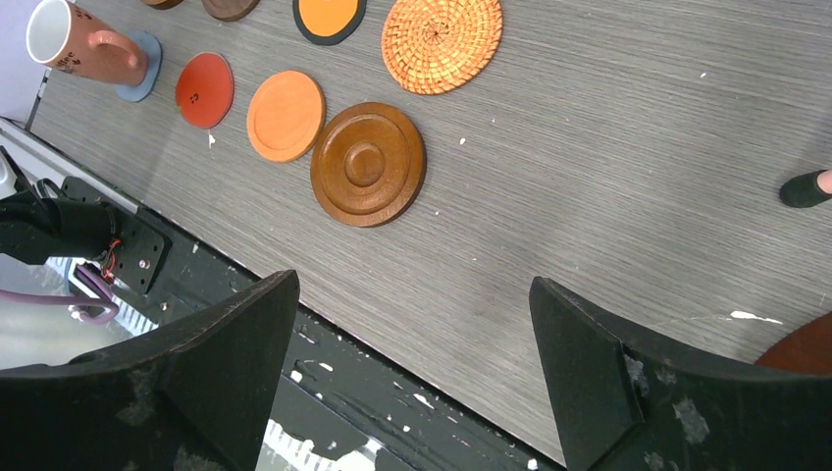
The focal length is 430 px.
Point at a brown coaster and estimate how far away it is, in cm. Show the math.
Position in the image: (368, 169)
Endpoints: (368, 103), (368, 226)
Span in pixels = 226 - 103 = 123 px
Physical span ≈ 10.8 cm
Distance from the camera = focal length * physical span / span in pixels = 430 * 10.8 / 123 = 37.8 cm
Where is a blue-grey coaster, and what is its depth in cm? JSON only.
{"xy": [130, 93], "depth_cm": 49.9}
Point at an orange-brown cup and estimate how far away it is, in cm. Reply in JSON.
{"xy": [74, 43], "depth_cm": 41.1}
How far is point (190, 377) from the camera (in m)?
0.083
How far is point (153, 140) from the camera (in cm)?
48.3
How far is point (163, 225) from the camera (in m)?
0.465
